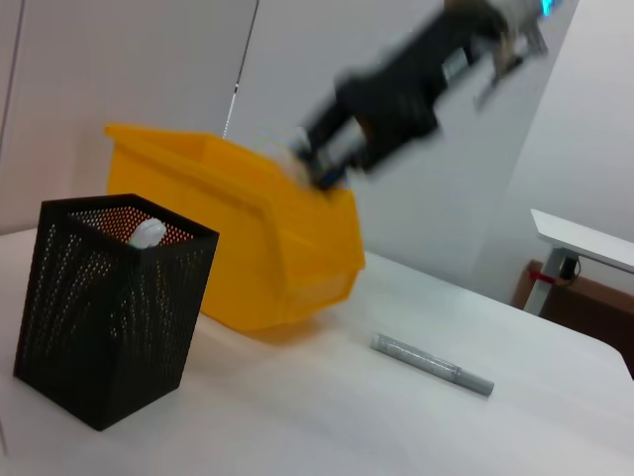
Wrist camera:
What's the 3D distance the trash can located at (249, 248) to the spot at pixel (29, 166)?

around 24.1 centimetres

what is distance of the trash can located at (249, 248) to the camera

around 47.1 centimetres

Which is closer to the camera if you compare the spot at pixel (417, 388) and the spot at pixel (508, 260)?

the spot at pixel (417, 388)

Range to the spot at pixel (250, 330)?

around 48.8 centimetres

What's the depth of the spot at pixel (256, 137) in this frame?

around 89.8 centimetres

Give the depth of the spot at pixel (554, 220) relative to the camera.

around 222.1 centimetres

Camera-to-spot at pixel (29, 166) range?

around 56.2 centimetres

